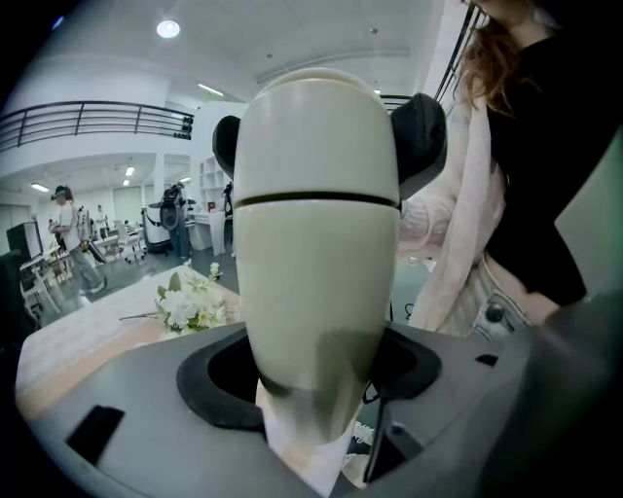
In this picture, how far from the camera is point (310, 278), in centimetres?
10.8 cm.
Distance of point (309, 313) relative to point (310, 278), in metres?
0.025 m.
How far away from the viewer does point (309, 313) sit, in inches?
3.8 in.
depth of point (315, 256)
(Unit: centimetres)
10.8 cm.
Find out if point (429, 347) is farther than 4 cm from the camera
Yes.
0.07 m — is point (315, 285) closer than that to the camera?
No.
